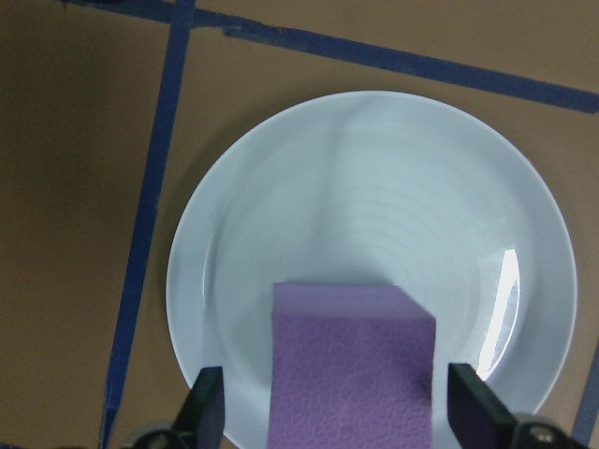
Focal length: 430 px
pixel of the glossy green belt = not in view
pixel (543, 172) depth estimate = 214 millimetres
